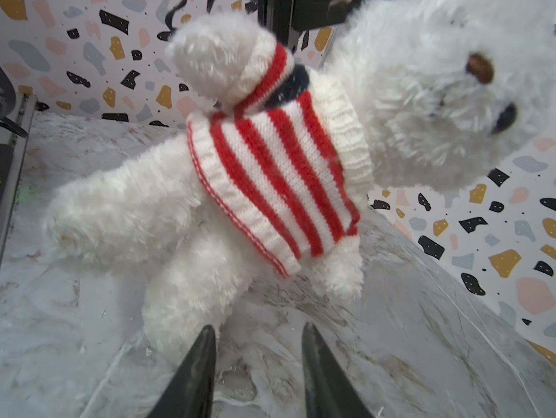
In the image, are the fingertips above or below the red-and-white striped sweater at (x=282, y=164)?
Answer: Below.
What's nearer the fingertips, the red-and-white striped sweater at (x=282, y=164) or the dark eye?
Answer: The red-and-white striped sweater.
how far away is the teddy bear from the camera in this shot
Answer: About 11.6 cm.
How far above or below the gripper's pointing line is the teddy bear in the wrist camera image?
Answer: Up by 7.2 cm.
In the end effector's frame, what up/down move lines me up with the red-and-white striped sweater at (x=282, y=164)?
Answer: Up by 3.7 cm.
